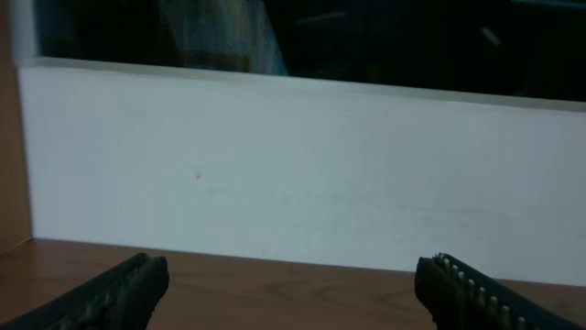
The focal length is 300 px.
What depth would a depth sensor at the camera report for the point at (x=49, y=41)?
61cm

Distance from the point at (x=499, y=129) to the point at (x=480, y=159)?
7cm

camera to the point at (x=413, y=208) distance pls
60cm

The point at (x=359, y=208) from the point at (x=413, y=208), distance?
11cm

